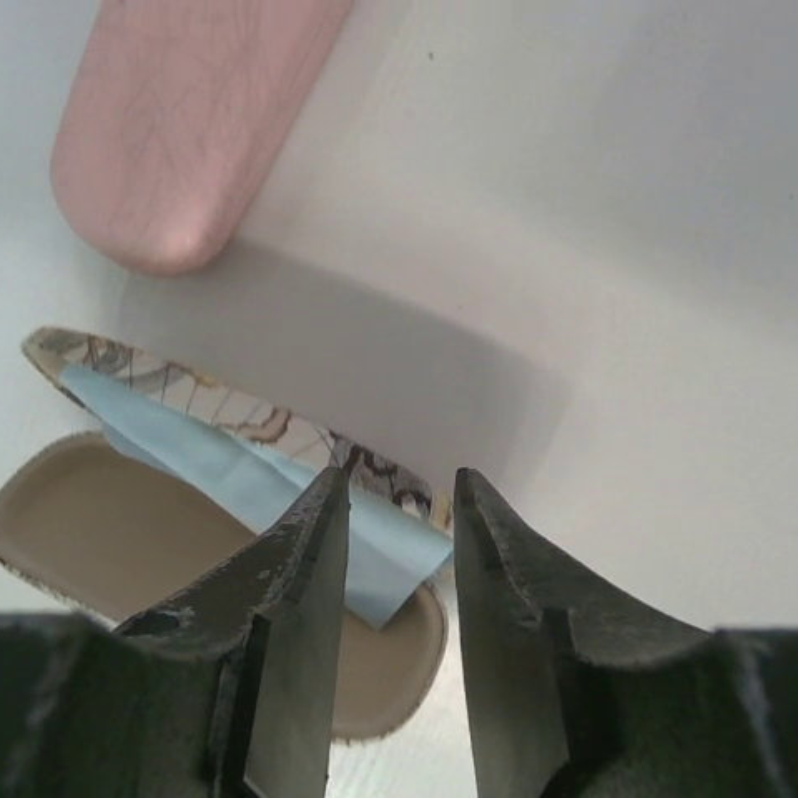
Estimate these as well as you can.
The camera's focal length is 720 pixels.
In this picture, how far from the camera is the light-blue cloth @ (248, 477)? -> About 235 mm
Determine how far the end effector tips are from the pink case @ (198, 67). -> About 142 mm
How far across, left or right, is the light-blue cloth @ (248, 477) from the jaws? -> Left by 50 mm
